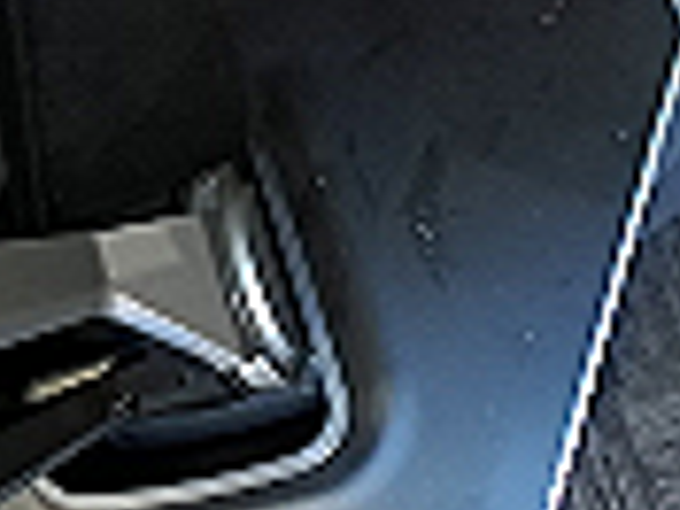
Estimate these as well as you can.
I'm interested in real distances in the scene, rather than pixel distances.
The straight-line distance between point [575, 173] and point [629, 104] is 4.4cm.
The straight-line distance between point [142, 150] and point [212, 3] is 11.4cm.
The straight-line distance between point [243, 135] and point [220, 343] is 18.5cm.
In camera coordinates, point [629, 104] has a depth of 37.5cm.
